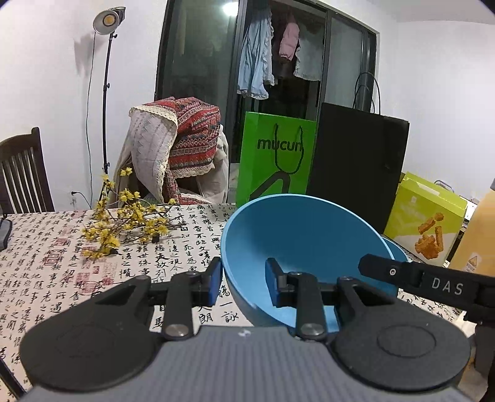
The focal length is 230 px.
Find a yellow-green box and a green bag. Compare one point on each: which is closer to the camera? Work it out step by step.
Yellow-green box: at (427, 215), depth ≈ 47.0 cm
Green bag: at (277, 144), depth ≈ 55.8 cm
Depths: 47.0 < 55.8
Answer: yellow-green box
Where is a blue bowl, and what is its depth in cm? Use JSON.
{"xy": [312, 235], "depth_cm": 23.3}
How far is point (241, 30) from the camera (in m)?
1.65
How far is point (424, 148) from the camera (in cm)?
201.6
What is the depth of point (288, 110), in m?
2.90
